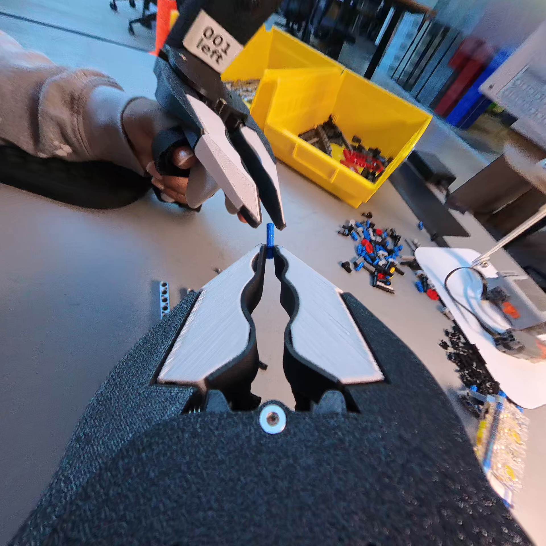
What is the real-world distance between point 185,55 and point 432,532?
0.28 meters

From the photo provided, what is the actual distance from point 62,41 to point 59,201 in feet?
8.99

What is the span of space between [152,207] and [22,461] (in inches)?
9.11

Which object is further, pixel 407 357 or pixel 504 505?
pixel 407 357

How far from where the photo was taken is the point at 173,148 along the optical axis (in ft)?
0.54

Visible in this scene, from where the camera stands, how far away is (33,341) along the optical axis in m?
0.17

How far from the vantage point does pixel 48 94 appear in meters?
0.20

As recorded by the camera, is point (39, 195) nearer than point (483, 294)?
Yes

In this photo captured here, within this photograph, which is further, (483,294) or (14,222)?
(483,294)

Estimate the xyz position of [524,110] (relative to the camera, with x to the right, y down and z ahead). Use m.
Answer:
(0.254, -0.164, 0.231)

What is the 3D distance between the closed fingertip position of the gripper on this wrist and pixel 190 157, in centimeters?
9.3

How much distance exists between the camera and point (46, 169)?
23.4 cm

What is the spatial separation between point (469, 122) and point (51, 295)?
5784 millimetres

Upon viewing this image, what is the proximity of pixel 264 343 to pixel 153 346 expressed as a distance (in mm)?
150

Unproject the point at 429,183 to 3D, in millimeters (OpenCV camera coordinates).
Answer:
(363, -208, 531)

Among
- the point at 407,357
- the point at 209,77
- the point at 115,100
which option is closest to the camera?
the point at 407,357

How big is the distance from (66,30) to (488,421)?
11.062ft

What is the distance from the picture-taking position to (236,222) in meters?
0.29

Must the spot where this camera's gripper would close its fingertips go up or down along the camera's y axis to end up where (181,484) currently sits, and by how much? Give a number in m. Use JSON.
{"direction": "down", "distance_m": 0.054}

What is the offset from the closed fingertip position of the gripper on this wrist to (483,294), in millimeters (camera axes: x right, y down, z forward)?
(275, 42, 147)

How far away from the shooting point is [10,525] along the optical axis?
0.12 metres

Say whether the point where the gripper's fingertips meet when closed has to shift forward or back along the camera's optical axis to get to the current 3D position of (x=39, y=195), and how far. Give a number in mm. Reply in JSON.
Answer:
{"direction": "forward", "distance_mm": 84}

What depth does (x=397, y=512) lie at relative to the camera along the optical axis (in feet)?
0.13

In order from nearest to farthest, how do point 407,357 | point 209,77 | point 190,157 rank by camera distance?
point 407,357 → point 190,157 → point 209,77

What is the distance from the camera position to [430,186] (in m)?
0.53

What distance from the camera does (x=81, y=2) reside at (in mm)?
2371

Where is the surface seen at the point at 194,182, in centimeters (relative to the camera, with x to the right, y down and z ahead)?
(-6.1, -7.1, 17.9)
